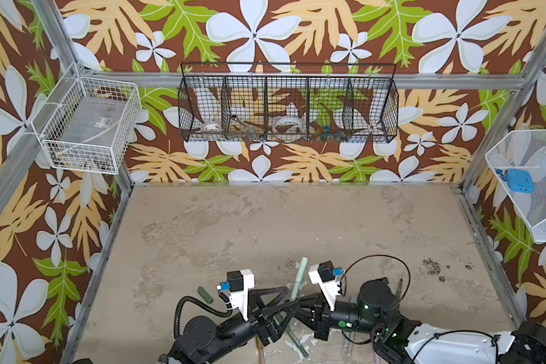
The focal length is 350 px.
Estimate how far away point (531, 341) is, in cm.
49.9
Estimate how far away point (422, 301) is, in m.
0.95
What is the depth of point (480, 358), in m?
0.51
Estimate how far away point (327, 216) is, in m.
1.14
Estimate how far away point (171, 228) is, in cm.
111.2
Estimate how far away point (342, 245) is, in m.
1.07
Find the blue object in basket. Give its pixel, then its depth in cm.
(519, 181), 86.7 cm
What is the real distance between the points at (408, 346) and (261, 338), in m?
0.26
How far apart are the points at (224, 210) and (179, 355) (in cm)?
57.8
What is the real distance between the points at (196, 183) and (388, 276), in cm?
71.7
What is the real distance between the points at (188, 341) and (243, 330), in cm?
11.3
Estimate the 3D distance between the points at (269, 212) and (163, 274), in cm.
37.4
